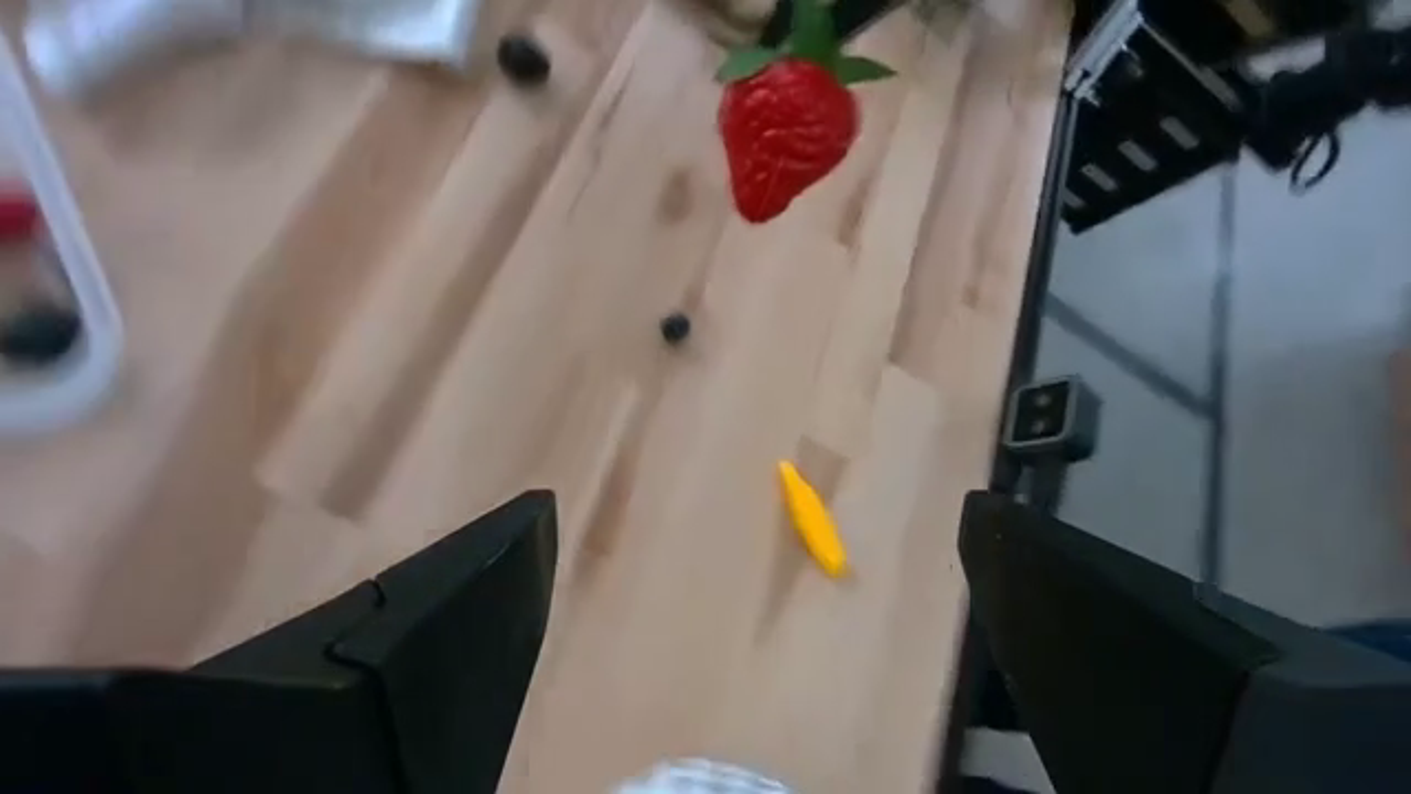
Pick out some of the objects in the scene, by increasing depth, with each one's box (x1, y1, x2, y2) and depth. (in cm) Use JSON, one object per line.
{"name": "white plastic container", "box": [0, 35, 123, 437], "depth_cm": 26.7}
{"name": "small black ball", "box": [498, 33, 551, 86], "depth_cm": 37.0}
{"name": "small black ball", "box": [659, 313, 692, 346], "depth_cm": 38.2}
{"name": "yellow toy banana", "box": [778, 461, 849, 578], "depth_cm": 38.8}
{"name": "small black camera", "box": [1003, 375, 1100, 463], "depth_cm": 43.7}

